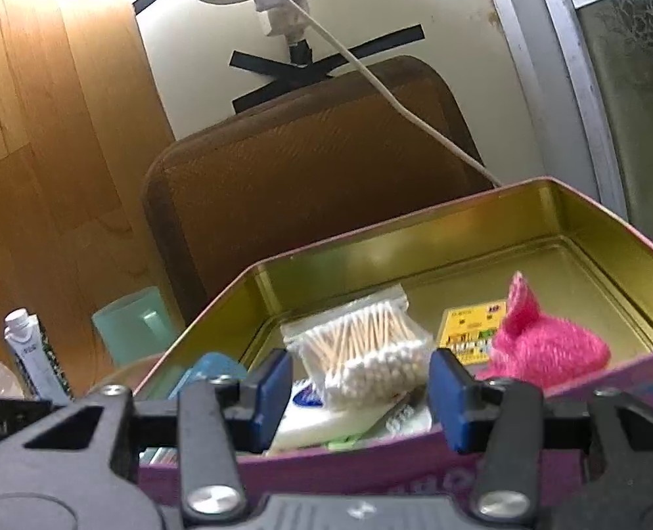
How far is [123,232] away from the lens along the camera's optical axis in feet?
1.77

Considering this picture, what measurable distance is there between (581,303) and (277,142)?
0.34 meters

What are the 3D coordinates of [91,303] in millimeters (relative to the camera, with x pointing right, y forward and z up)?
(-291, 556, -50)

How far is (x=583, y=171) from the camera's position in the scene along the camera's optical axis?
0.52m

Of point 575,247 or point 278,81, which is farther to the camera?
point 278,81

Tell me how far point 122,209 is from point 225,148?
5.73 inches

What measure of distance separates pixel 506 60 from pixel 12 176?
0.62 m

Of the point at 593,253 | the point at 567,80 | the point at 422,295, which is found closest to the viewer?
the point at 593,253

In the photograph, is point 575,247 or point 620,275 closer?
point 620,275

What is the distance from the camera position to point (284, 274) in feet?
1.57

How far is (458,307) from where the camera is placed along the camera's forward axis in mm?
385

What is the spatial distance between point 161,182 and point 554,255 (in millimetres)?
403

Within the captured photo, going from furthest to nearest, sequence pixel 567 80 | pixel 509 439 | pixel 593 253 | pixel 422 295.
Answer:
pixel 567 80 → pixel 422 295 → pixel 593 253 → pixel 509 439

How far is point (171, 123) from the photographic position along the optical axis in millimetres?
516

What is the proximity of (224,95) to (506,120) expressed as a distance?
33.1 centimetres

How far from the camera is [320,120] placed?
497mm

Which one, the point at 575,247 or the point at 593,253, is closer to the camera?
the point at 593,253

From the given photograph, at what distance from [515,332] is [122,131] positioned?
0.47 meters

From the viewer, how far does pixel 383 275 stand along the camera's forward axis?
46.6 cm

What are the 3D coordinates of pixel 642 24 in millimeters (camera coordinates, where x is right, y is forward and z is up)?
(287, 341, 220)

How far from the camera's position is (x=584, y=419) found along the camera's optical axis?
0.08 metres

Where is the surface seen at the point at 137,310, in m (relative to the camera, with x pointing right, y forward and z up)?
(-0.183, 0.448, -0.045)

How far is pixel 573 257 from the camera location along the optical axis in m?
0.37
